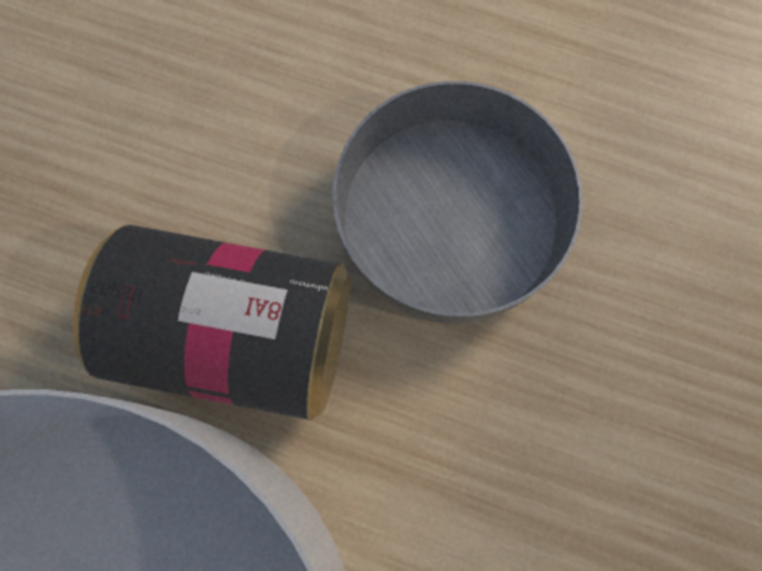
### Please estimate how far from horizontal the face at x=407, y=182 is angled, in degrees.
0 deg

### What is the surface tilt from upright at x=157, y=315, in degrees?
78 deg

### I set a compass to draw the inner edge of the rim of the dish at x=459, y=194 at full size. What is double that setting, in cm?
11.9 centimeters

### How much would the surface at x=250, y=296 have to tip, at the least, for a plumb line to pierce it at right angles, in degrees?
12 deg

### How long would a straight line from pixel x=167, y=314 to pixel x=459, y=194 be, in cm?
16.8 centimeters

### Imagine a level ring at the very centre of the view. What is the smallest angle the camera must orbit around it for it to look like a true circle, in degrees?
13 deg

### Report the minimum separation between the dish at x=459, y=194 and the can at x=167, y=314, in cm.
0.5 centimeters

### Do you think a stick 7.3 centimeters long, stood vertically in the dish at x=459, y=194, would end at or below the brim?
no

